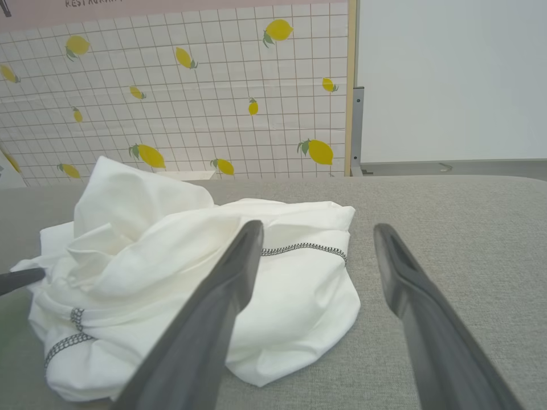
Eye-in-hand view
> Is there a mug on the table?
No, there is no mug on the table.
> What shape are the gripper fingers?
Long and tapered
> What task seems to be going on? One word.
Folding
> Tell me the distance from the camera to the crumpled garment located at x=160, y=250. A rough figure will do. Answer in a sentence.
Its depth is about 197 mm.
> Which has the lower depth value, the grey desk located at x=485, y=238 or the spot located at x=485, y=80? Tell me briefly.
Closer: the grey desk
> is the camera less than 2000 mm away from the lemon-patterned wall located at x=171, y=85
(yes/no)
yes
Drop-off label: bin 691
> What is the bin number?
The bin number is 691.
